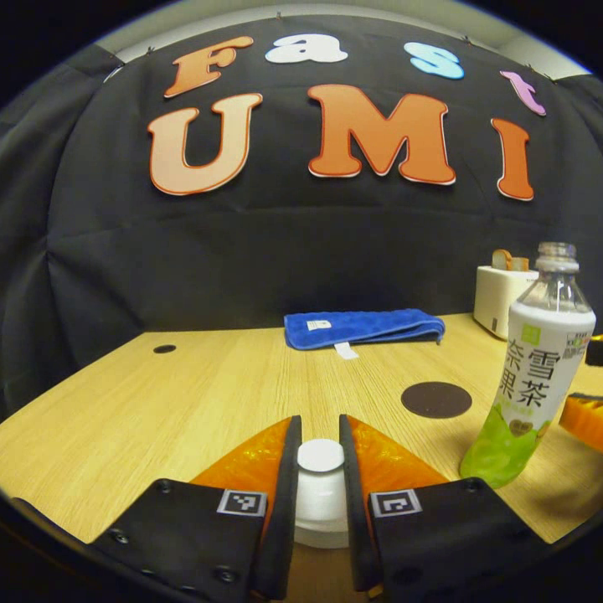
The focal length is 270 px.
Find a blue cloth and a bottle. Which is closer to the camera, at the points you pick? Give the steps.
Blue cloth: at (359, 327), depth ≈ 59.6 cm
Bottle: at (515, 417), depth ≈ 11.7 cm
Compare the depths: 11.7 < 59.6
Closer to the camera: bottle
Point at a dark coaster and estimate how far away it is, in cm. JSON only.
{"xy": [434, 399], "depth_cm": 31.9}
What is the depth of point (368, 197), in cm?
56.5
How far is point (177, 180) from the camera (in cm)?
52.7
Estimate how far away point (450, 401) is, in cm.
30.5
